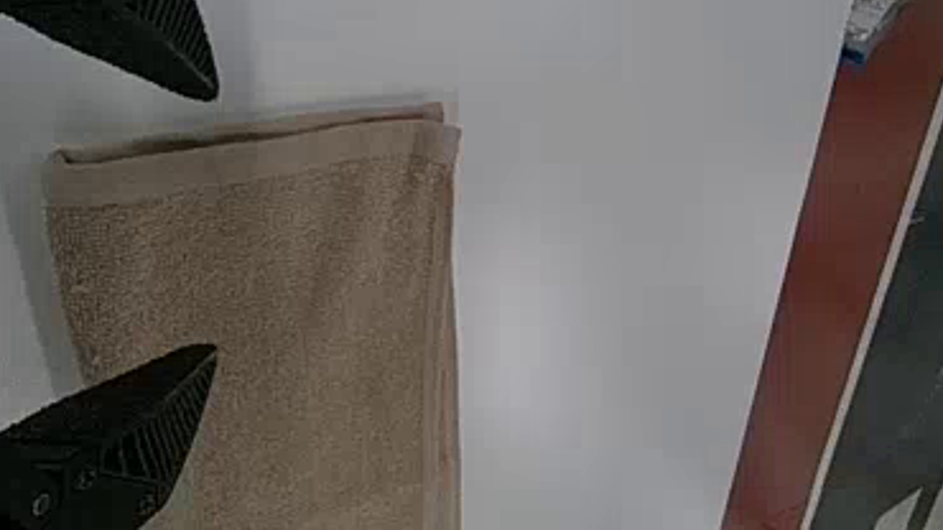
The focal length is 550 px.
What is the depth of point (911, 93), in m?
2.083
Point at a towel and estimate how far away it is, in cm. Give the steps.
Location: (296, 289)
Opposite edges: (64, 317), (452, 317)
Apparent size = 452 − 64 = 388 px
Real size ≈ 17.2 cm
Distance from the camera = focal length × real size / apparent size = 550 × 17.2 / 388 = 24.4 cm
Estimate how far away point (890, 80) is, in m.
1.995
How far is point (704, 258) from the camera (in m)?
0.386
